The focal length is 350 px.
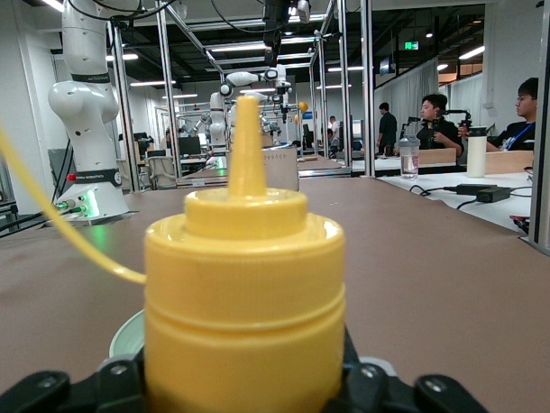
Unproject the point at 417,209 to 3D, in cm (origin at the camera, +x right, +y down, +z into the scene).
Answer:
(37.0, 0.8, 89.5)

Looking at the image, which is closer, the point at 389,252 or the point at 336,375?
the point at 336,375

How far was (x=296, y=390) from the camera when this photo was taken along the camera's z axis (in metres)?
0.091

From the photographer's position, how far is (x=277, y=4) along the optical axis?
860 millimetres

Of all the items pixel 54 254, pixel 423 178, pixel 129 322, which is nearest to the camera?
pixel 129 322

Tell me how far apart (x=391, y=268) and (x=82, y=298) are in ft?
1.434

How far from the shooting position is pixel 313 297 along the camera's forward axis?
0.299 ft

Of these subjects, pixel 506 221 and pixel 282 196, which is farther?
pixel 506 221

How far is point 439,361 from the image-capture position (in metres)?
0.292

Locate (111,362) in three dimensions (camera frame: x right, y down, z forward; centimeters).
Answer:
(-5.5, 5.2, 11.6)

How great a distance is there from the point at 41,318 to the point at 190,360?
17.17 inches

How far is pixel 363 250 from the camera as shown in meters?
0.601

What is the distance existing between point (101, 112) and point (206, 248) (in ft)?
3.546

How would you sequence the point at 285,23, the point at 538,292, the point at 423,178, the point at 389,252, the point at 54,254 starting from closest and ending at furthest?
the point at 538,292 → the point at 389,252 → the point at 54,254 → the point at 285,23 → the point at 423,178

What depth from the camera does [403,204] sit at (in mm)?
974

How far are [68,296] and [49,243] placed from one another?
1.276ft

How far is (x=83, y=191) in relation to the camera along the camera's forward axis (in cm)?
100.9

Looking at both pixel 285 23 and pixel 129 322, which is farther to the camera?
pixel 285 23

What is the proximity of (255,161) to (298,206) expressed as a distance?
18 mm

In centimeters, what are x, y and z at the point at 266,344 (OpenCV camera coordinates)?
(-0.2, 3.4, 8.6)

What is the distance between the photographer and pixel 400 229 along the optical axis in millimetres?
717

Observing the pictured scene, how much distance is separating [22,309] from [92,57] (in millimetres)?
782

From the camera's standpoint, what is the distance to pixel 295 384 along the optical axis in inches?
3.58
